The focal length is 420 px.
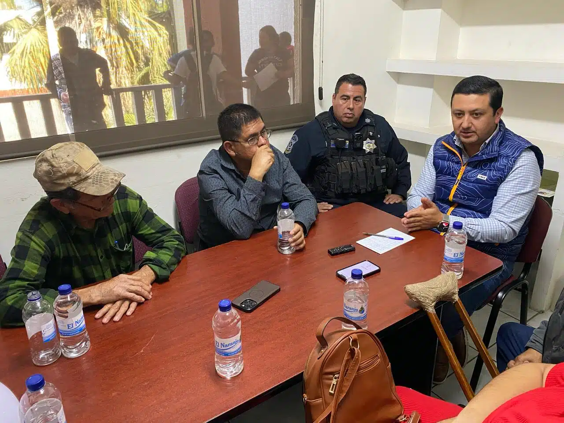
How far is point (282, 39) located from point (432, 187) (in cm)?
145

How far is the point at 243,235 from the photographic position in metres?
1.88

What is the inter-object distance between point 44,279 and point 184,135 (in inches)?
55.3

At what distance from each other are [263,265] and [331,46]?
2034 millimetres

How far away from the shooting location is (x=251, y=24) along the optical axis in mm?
2695

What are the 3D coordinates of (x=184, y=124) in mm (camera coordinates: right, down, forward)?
(-612, -551, 2613)

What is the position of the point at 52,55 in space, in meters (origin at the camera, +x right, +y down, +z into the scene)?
(-1.17, -0.80, 2.12)

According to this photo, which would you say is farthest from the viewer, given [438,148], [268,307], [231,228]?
[438,148]

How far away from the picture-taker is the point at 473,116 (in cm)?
201

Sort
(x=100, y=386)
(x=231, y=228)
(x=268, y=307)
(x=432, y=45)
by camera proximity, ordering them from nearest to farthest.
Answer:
(x=100, y=386) < (x=268, y=307) < (x=231, y=228) < (x=432, y=45)

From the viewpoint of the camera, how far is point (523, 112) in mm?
2965

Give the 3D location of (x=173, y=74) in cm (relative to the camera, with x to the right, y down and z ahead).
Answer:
(-66, -83, 251)

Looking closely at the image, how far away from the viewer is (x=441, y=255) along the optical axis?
1.69 metres

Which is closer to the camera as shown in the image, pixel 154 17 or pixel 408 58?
pixel 154 17

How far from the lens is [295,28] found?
9.48 ft

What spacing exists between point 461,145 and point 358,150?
796 mm

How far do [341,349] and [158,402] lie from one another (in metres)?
0.47

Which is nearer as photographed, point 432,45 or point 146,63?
point 146,63

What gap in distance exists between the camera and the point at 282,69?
292cm

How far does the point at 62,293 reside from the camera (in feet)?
3.84

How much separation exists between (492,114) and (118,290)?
72.1 inches

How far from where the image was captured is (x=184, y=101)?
2.59 meters

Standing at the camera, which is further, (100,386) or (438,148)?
(438,148)
